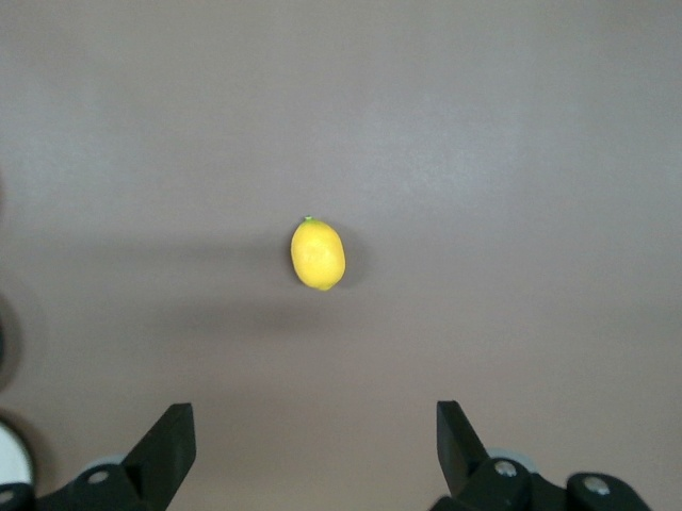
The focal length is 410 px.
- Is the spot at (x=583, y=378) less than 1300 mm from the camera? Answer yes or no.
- Yes
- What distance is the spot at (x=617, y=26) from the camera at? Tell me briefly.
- Close to 461 mm.
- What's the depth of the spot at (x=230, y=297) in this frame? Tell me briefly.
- Depth: 511 mm.
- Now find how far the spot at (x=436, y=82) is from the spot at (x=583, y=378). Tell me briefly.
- Estimated: 418 mm.
